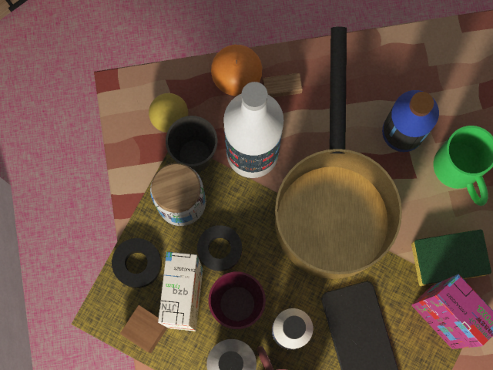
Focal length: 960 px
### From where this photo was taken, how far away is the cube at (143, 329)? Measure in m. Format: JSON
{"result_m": 1.31}

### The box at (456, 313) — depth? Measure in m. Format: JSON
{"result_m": 1.18}

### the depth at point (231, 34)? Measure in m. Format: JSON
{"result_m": 2.18}

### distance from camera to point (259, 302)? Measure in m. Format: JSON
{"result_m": 1.31}

